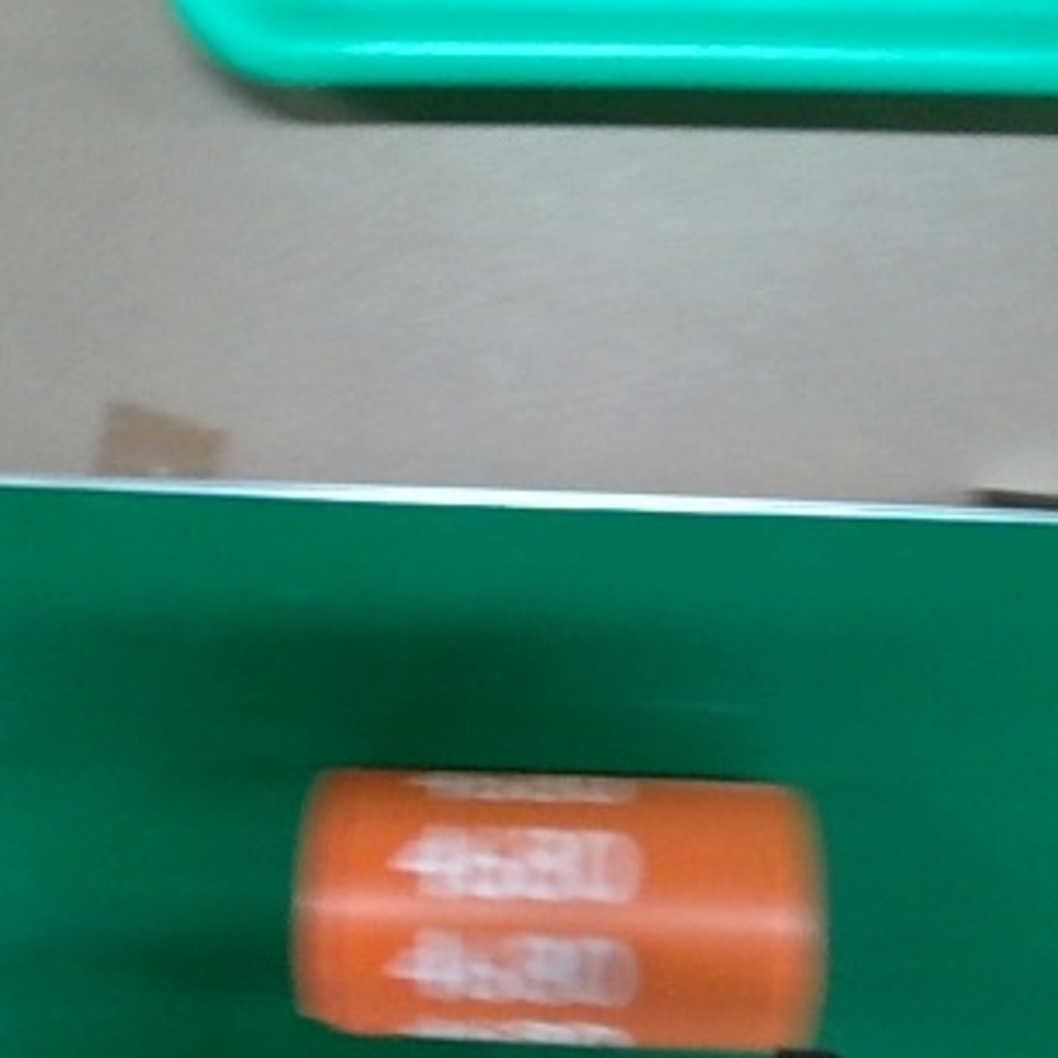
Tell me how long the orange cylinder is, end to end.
7.8 centimeters.
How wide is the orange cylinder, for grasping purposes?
4.0 centimeters.
